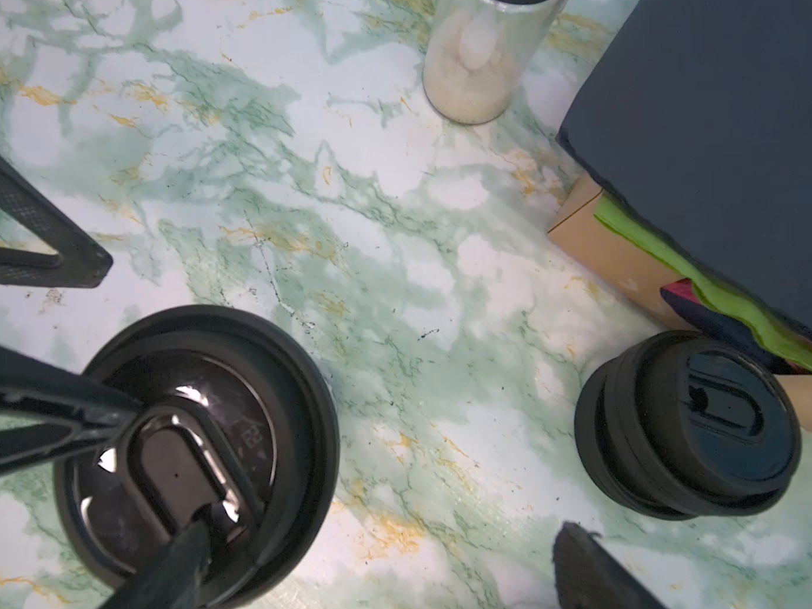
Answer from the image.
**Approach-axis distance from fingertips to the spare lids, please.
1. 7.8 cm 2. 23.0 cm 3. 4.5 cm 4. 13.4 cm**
1.

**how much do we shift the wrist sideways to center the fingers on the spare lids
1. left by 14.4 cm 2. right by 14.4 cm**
2.

